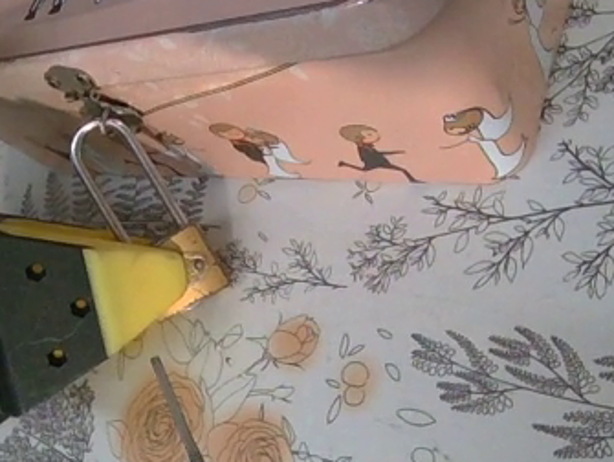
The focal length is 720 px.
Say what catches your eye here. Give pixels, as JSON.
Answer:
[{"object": "key", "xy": [191, 450]}]

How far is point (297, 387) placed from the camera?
22.2cm

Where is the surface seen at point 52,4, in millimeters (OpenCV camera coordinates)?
(-84, -75, 231)

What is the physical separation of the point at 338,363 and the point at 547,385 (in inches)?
2.38

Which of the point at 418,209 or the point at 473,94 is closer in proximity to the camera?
the point at 473,94

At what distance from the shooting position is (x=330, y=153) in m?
0.229

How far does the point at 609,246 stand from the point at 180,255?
0.130 m

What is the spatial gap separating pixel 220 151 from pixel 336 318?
73 mm

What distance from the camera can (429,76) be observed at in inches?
7.01

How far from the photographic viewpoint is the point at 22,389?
213 millimetres

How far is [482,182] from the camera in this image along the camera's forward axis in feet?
0.723

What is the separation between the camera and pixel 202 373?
24.4cm

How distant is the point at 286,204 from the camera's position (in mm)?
257

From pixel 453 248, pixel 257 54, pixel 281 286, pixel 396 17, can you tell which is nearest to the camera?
pixel 396 17

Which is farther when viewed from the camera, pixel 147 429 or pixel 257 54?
pixel 147 429

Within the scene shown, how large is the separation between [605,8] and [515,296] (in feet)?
0.303

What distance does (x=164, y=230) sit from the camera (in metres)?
0.286

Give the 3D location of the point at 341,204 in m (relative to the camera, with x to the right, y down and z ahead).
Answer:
(0.011, -0.009, 0.244)
